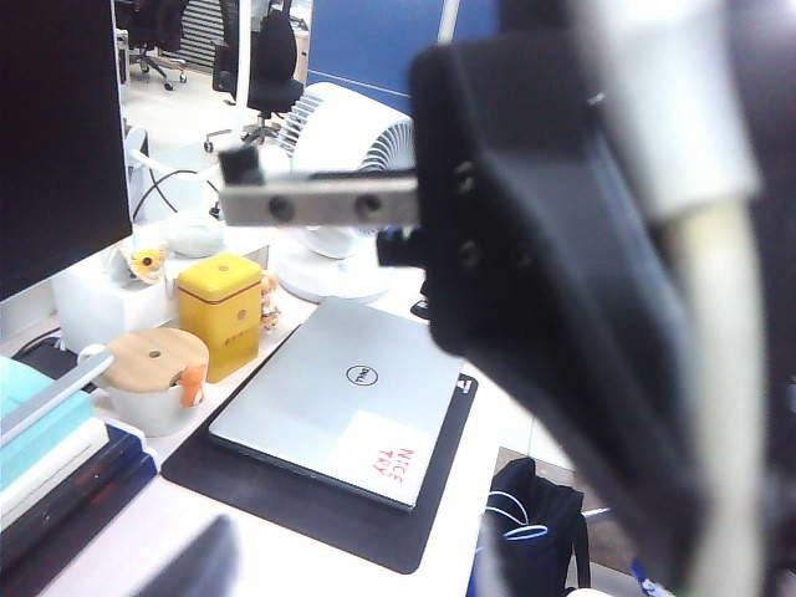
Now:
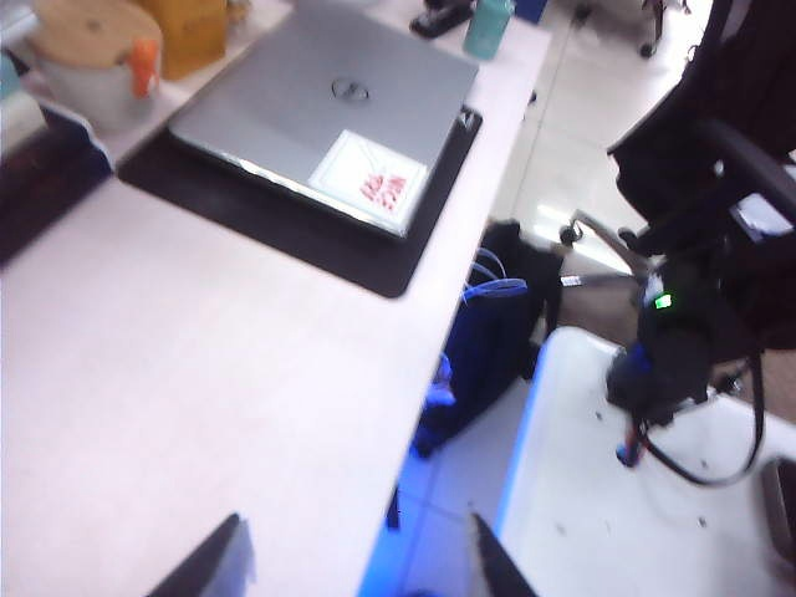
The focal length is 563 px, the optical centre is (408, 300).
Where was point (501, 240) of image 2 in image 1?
[519, 478]
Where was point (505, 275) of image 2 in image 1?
[527, 519]
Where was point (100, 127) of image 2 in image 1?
[151, 435]
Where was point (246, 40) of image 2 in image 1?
[277, 340]
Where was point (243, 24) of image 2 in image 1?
[274, 328]
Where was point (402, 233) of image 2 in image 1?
[413, 502]
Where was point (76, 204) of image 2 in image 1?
[126, 507]
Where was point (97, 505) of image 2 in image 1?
out of view
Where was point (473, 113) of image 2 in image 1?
[470, 379]
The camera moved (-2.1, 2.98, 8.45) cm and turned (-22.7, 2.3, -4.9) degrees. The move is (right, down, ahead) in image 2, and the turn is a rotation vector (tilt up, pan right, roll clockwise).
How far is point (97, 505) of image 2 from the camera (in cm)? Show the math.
In image 1: out of view, so can't triangulate
Estimated depth: about 33.7 cm
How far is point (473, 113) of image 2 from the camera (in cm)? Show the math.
In image 1: (470, 379)
Lens distortion: small
Without the rotation = (470, 379) rotated by (22.7, -2.3, 4.9) degrees = (451, 157)
Parallax in y = 157 - 113 = 44 px
Pixels from centre = 157 - 300 = -143 px
Depth = (focal length * move down - pixels from centre * move ahead) / parallax = (563 * 2.98 - (-143) * 8.45) / 44 = (1677.74 - (-1208.35)) / 44 = 2886.09 / 44 = 65.6 cm
